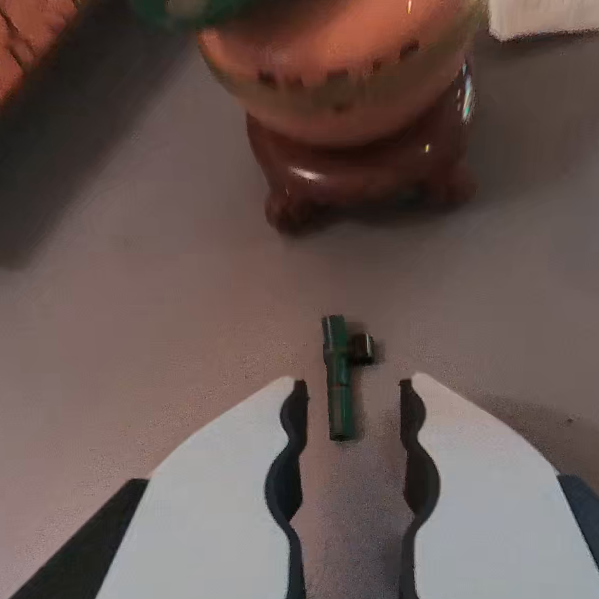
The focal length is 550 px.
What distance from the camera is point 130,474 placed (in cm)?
18.0

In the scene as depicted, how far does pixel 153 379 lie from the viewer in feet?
0.642

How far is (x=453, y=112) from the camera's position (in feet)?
0.610

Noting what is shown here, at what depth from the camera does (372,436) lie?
0.538ft

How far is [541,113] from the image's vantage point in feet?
0.680

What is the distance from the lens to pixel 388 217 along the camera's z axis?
0.666ft

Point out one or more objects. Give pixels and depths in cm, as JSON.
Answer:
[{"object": "tan pot", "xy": [340, 53], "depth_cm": 14.5}]

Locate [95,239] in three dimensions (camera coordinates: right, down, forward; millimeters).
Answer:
(-79, -19, 235)

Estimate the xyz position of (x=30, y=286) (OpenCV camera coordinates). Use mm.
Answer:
(-105, -1, 232)

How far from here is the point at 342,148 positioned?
186 millimetres

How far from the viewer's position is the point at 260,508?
3.28 inches
